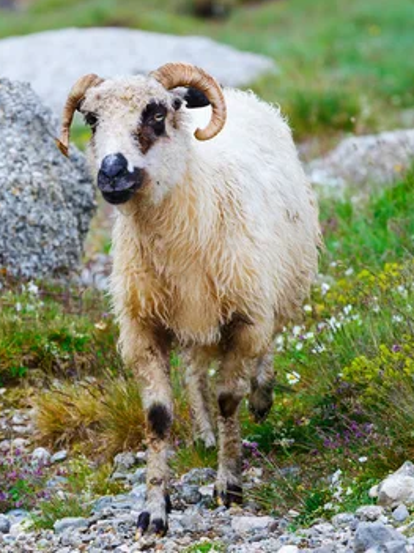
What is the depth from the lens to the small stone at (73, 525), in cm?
1353.1
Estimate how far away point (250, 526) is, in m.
13.078
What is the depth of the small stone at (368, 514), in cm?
1227.7
